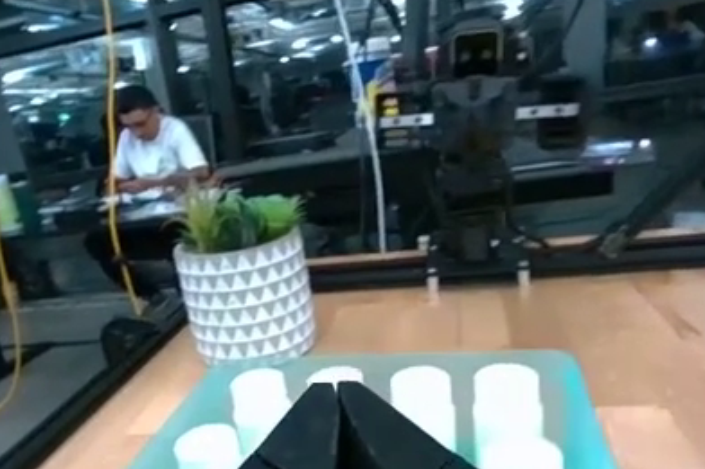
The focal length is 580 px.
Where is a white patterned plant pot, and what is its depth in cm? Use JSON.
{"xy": [245, 286], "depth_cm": 54.7}
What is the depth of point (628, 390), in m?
0.44
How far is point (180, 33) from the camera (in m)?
3.10
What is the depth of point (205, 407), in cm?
40.5
